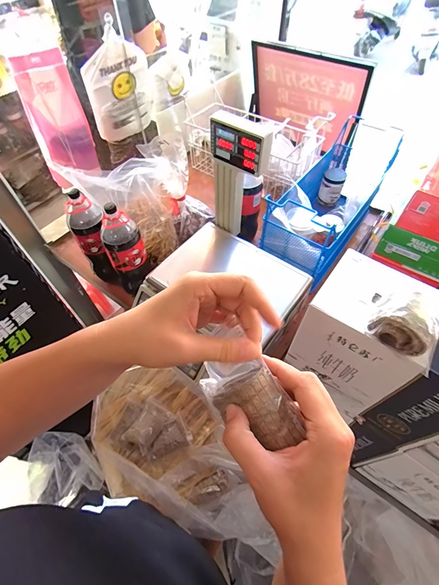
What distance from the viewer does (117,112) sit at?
3.281 feet

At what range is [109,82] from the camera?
923 millimetres

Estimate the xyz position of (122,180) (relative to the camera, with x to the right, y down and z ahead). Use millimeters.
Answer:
(-235, -274, 718)

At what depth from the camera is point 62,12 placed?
4.072 ft

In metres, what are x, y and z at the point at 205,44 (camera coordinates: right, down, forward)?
(-0.068, -1.210, 1.438)

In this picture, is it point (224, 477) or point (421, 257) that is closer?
point (224, 477)

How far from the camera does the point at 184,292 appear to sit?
0.241m

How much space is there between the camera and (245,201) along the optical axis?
35.13 inches

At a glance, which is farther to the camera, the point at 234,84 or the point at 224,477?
the point at 234,84

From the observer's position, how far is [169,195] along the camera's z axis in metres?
0.912

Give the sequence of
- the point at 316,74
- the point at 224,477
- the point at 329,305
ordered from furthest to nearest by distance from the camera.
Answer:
1. the point at 316,74
2. the point at 224,477
3. the point at 329,305

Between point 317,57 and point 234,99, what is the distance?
16.13 inches

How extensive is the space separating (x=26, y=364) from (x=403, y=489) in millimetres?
685

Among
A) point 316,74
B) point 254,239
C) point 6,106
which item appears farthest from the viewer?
point 6,106

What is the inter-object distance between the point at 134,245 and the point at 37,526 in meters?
0.629

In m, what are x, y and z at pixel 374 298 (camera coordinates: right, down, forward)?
(0.207, 0.008, 0.393)

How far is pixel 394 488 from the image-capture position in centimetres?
59.2

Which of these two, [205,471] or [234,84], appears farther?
[234,84]

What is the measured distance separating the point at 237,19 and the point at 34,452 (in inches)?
71.06

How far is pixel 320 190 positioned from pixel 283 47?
669 mm

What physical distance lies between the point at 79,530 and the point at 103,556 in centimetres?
2.6

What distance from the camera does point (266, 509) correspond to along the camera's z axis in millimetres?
208

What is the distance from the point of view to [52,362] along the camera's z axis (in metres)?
0.265
